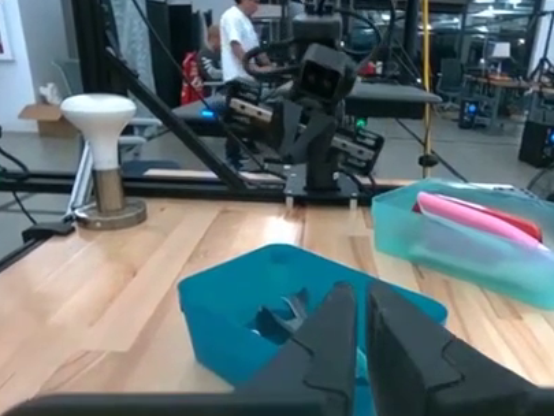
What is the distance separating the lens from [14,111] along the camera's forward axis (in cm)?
482.6

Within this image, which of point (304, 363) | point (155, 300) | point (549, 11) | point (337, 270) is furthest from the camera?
point (549, 11)

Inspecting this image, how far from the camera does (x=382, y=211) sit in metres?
0.557

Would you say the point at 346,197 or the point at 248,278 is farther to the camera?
the point at 346,197

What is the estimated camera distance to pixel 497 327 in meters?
0.406

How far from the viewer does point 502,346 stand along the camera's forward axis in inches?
14.91

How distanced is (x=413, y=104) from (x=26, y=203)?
0.929 meters

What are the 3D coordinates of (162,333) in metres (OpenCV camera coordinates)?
(-0.103, 0.114, 0.408)

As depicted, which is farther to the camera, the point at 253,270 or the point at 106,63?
the point at 106,63

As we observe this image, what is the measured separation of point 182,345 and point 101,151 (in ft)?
1.161

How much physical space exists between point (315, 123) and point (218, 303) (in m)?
0.215

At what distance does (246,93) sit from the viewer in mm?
504

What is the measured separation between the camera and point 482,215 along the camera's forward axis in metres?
0.500

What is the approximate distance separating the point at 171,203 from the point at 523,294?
1.794 ft

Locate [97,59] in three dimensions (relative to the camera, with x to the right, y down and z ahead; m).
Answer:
(-0.269, -0.225, 0.706)

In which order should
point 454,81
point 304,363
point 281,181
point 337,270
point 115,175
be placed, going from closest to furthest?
1. point 304,363
2. point 337,270
3. point 115,175
4. point 281,181
5. point 454,81

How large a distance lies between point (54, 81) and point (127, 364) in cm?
530.6

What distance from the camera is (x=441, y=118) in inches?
236.96

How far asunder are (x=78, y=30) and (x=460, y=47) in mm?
5302

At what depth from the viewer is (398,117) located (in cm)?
119.9

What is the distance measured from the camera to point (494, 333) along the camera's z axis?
1.310ft

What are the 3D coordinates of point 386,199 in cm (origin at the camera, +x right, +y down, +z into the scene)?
(14.7, -1.2, 58.1)

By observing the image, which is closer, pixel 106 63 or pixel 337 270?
pixel 337 270
